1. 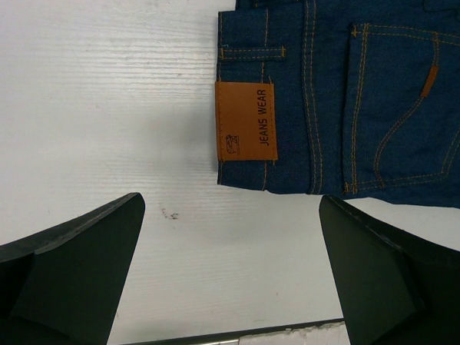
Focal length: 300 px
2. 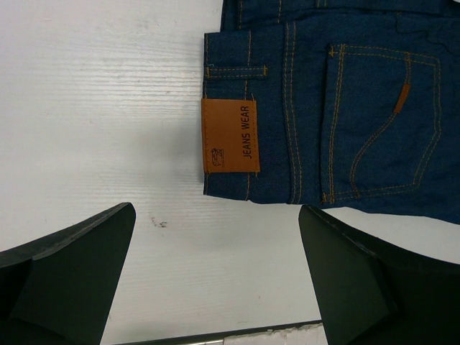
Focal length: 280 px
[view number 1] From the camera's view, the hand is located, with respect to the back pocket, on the left.
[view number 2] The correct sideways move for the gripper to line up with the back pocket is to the right.
